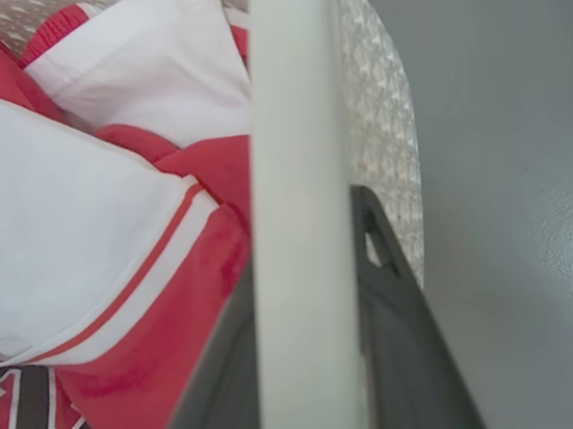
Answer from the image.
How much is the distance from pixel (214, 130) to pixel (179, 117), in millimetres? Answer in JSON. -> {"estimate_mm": 15}
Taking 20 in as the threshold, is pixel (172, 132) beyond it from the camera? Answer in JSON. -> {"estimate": false}
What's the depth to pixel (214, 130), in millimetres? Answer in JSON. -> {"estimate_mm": 198}
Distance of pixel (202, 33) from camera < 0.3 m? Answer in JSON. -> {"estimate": true}
